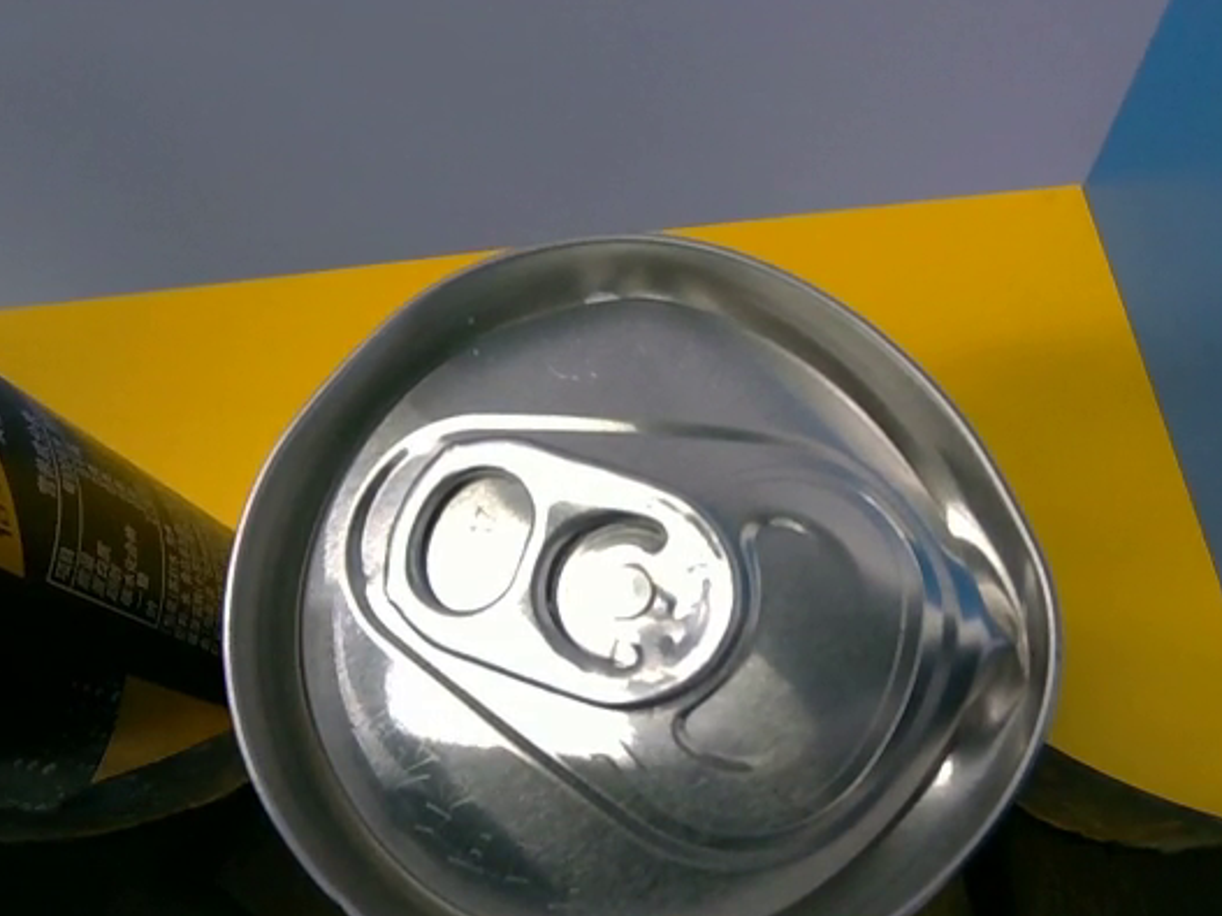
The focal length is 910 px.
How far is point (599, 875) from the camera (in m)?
0.08
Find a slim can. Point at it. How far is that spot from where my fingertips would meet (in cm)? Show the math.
Where the fingertips would meet: pixel (649, 633), depth ≈ 14.9 cm
Slim can: pixel (645, 629), depth ≈ 8.0 cm
Ahead = object depth - fingertip depth = 8.0 - 14.9 = -6.9 cm
Right of the fingertips ≈ 0.2 cm
Down from the fingertips ≈ -0.9 cm
Straight-line distance = √(ahead² + right² + down²) = √((-6.9)² + 0.2² + (-0.9)²) = 7.0 cm
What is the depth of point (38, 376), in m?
0.25
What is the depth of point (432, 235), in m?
0.25
